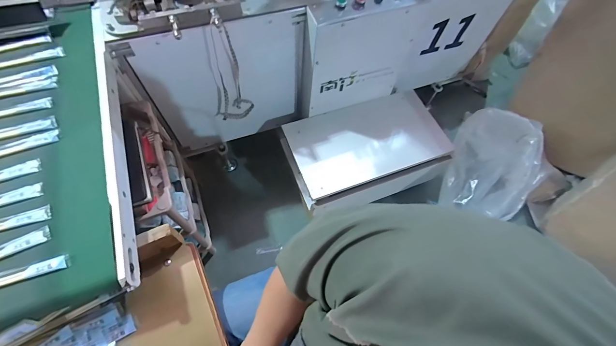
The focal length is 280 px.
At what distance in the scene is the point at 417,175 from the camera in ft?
3.588

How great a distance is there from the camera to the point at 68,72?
22.94 inches

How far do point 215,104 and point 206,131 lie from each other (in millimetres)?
135

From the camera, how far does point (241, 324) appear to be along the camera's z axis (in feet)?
1.767

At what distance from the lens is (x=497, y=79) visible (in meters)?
1.490

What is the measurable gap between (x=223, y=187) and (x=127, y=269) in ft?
2.419

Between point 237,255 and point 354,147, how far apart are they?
23.09 inches

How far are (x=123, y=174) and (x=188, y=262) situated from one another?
20.8 cm

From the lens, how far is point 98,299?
0.488 m

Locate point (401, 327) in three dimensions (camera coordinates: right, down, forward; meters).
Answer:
(0.055, 0.091, 0.164)

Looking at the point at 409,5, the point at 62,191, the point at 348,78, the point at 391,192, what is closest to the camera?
the point at 62,191

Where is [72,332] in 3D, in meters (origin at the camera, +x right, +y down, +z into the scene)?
(-0.386, 0.262, 0.455)

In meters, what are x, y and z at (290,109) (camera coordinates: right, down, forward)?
(-0.067, -0.245, 1.079)

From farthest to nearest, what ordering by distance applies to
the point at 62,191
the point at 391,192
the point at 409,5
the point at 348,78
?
the point at 391,192, the point at 348,78, the point at 409,5, the point at 62,191

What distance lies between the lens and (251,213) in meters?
1.133

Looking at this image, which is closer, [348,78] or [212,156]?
[348,78]

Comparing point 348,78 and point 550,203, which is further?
point 550,203

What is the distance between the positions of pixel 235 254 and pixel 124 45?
0.728m

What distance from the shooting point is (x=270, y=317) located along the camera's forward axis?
43.0 centimetres

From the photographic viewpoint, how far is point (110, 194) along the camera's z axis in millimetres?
471

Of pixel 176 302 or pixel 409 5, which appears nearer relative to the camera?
pixel 176 302

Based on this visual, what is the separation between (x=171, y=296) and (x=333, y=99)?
31.01 inches

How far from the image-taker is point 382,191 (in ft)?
3.723
